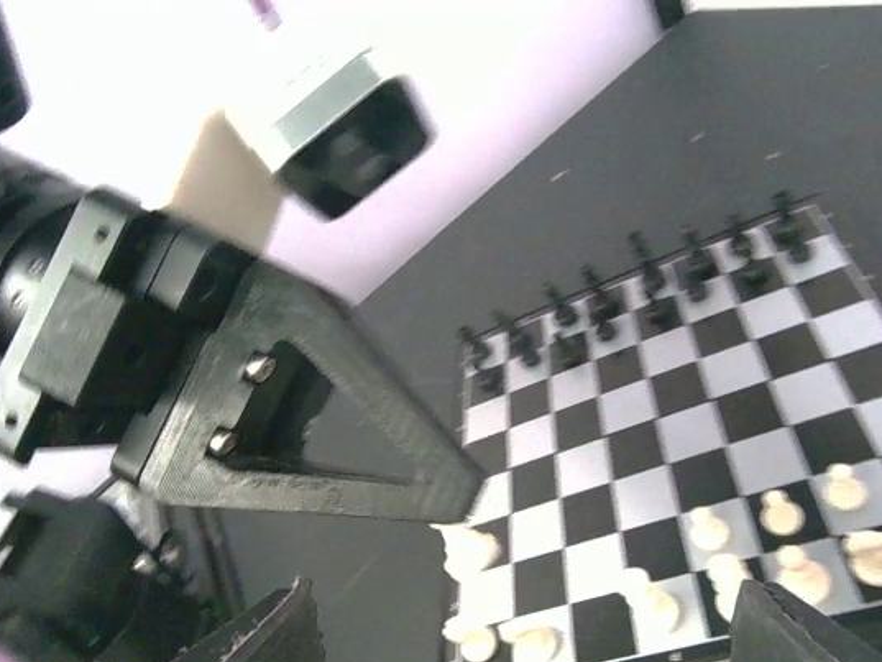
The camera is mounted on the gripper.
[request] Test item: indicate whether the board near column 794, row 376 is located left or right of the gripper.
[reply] right
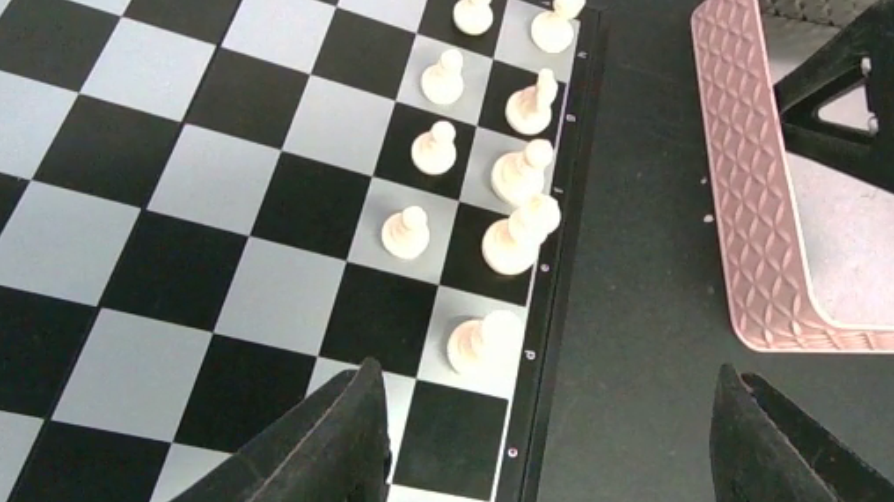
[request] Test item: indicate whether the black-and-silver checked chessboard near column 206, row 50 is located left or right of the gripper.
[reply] left
